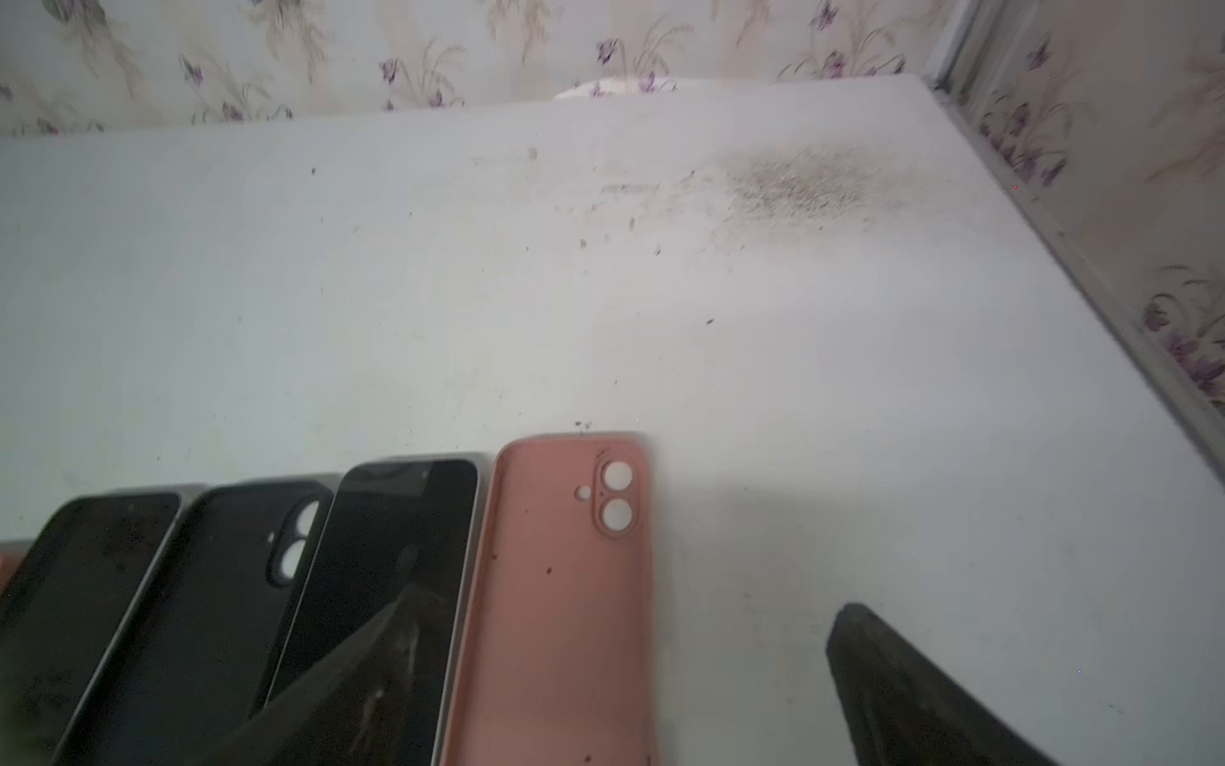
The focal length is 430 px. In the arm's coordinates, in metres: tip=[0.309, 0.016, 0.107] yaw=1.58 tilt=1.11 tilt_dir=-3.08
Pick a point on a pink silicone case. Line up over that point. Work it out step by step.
Pink silicone case: at (550, 700)
Spot straight below the gripper: (641, 667)
Gap right in the image ≈ -0.035 m
Gap up in the image ≈ -0.010 m
Image right, in the arm's axes = (cos(yaw), sin(yaw)) = (cos(1.58), sin(1.58)) = (-0.009, 1.000)
Image up, in the arm's axes = (-sin(yaw), cos(yaw)) = (-1.000, -0.009)
Move = gap right × image right + gap up × image up = -0.035 × (-0.009, 1.000) + (-0.010) × (-1.000, -0.009) = (0.010, -0.035) m
New position = tip + move = (0.309, 0.016) + (0.010, -0.035) = (0.319, -0.019) m
Distance to move = √(0.010² + (-0.035)²) = 0.036 m
Lined up already (within 0.02 m)? 0.036 ≥ 0.02, so no
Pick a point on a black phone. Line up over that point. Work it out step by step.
Black phone: at (185, 679)
Spot straight below the gripper: (641, 667)
Gap right in the image ≈ -0.187 m
Gap up in the image ≈ -0.001 m
Image right, in the arm's axes = (cos(yaw), sin(yaw)) = (cos(1.58), sin(1.58)) = (-0.009, 1.000)
Image up, in the arm's axes = (-sin(yaw), cos(yaw)) = (-1.000, -0.009)
Move = gap right × image right + gap up × image up = -0.187 × (-0.009, 1.000) + (-0.001) × (-1.000, -0.009) = (0.003, -0.187) m
New position = tip + move = (0.309, 0.016) + (0.003, -0.187) = (0.312, -0.171) m
Distance to move = √(0.003² + (-0.187)²) = 0.187 m
Lined up already (within 0.02 m)? 0.187 ≥ 0.02, so no
